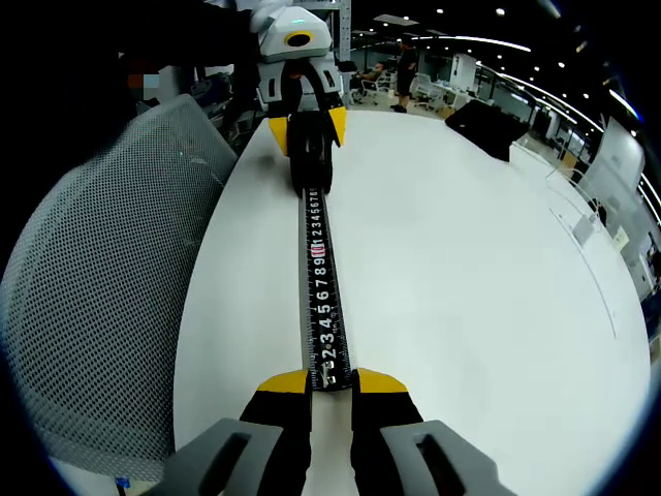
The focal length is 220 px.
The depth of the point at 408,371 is 125 millimetres.
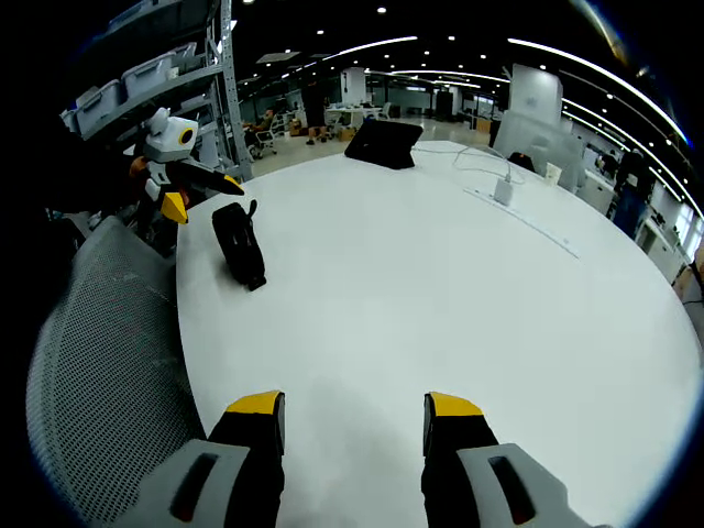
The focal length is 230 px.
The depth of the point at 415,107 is 4349 millimetres.
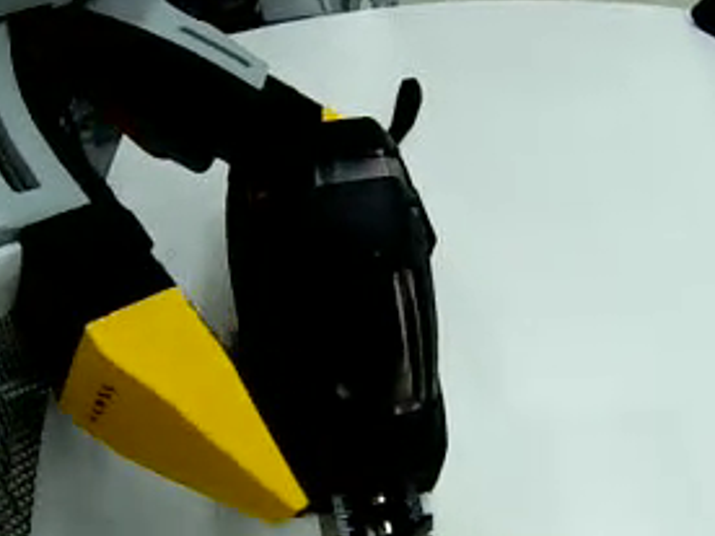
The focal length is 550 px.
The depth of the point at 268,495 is 89 millimetres.
